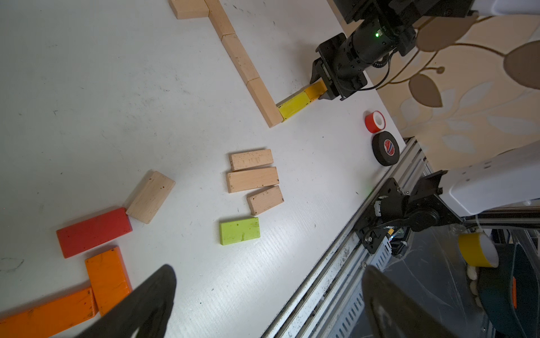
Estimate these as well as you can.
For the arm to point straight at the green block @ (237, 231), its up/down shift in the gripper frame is 0.117 m down.
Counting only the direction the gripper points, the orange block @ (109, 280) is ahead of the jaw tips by 0.071 m.
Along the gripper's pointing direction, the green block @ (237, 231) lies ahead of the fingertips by 0.148 m.
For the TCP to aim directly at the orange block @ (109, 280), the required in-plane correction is 0.176 m left and 0.109 m down.
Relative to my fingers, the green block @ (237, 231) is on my left.
